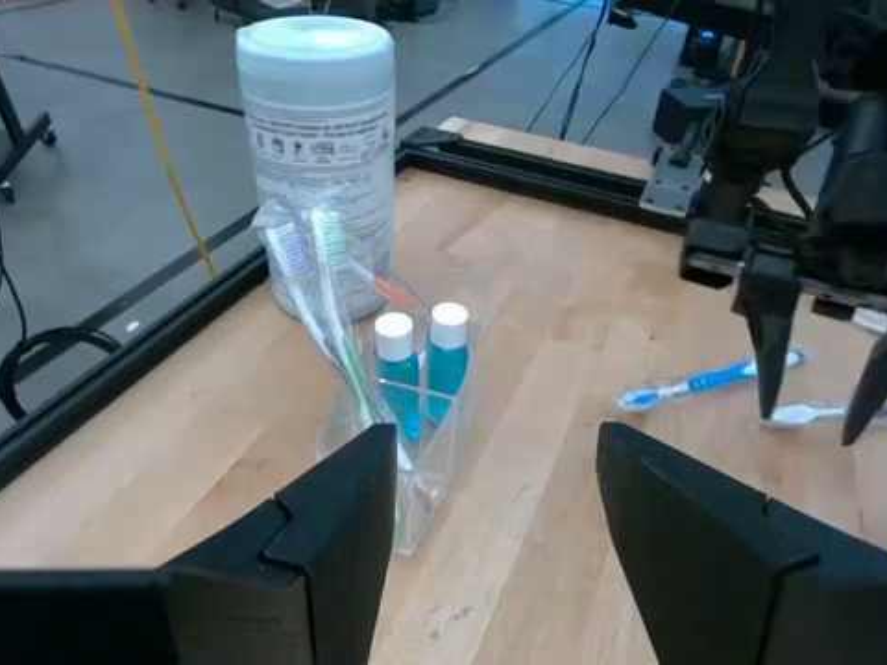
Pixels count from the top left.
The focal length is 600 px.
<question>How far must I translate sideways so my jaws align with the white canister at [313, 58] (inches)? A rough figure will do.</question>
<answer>It's 4in left.</answer>
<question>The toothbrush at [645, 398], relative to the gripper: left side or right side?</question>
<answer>Right.</answer>
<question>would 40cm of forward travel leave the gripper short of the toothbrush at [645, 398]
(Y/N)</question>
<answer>N</answer>
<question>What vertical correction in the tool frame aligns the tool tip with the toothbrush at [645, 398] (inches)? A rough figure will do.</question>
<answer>Shift 5in down.</answer>
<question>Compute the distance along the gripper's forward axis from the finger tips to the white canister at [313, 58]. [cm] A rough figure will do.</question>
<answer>Approx. 31cm.</answer>
